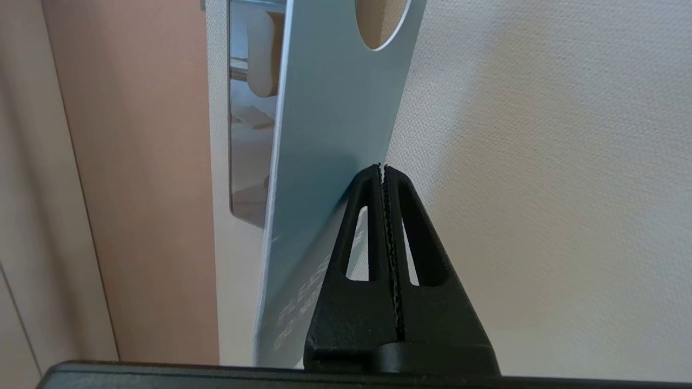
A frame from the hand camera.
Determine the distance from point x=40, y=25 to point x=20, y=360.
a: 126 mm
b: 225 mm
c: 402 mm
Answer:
c: 402 mm
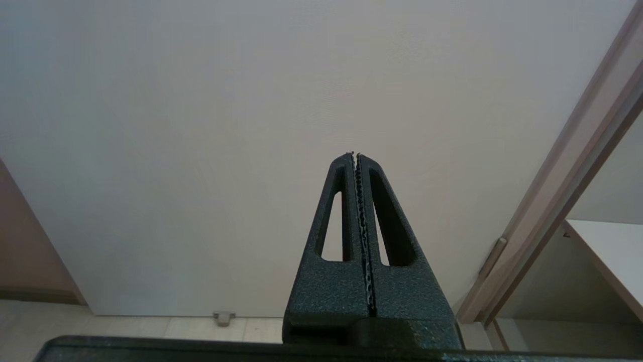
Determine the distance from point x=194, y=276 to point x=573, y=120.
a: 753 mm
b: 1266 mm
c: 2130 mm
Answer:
a: 753 mm
